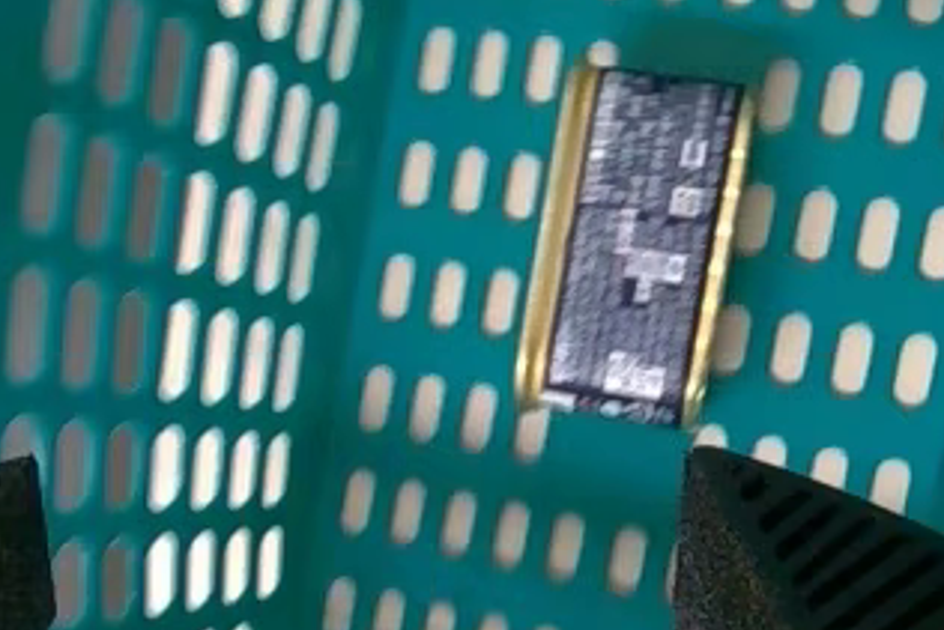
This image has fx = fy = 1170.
Can the hand, opened 10 cm, get around the can seen at x=646, y=246?
=> Yes.
How long is the can seen at x=646, y=246 in reality?
=> 9.2 cm or so.
What depth would a depth sensor at the camera report for the can seen at x=646, y=246?
=> It's about 31.4 cm away.
